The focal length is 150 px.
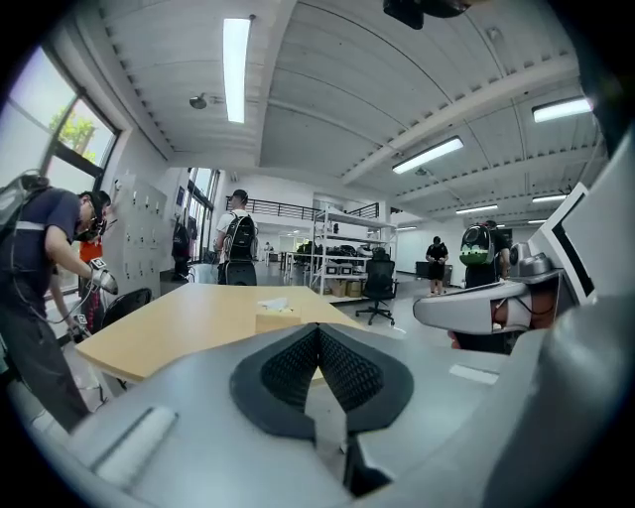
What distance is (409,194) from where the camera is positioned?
350.6 cm

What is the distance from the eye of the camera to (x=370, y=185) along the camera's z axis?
132.75 inches

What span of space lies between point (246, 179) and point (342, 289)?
5162 mm

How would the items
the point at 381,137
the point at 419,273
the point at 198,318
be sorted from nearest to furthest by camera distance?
1. the point at 198,318
2. the point at 381,137
3. the point at 419,273

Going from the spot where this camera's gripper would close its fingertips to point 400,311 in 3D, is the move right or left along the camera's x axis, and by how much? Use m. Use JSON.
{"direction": "right", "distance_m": 1.584}

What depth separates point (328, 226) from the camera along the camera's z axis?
8.970 ft

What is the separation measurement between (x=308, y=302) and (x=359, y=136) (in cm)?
235.7

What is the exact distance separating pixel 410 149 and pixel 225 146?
10.158 feet

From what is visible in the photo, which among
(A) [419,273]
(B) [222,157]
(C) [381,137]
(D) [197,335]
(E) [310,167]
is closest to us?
(D) [197,335]

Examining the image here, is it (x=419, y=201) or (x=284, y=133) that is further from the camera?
(x=419, y=201)

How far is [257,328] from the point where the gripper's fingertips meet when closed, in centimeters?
47.5

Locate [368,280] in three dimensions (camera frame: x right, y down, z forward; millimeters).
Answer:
(875, 469, 2470)

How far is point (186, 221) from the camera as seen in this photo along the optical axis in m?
2.358

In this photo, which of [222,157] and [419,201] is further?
[419,201]

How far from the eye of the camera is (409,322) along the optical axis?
207.3 centimetres

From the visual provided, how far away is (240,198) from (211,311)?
1.300 m

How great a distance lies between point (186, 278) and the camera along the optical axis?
2454 mm

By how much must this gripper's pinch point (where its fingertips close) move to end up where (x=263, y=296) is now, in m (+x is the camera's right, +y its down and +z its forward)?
(-0.358, 0.227, 0.811)

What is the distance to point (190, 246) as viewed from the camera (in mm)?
2469

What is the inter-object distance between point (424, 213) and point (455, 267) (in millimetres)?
2421

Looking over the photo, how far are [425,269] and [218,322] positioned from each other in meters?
6.586

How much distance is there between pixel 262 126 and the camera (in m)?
1.526

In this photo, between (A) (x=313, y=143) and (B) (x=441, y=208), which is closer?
(A) (x=313, y=143)

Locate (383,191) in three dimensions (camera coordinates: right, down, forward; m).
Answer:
(1.785, -1.654, 3.703)

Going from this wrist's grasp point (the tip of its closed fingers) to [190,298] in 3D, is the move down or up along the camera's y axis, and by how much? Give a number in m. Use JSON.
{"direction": "down", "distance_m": 0.196}

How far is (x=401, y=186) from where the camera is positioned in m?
3.204

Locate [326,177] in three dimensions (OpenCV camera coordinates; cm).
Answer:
(20.9, -168.3, 310.5)
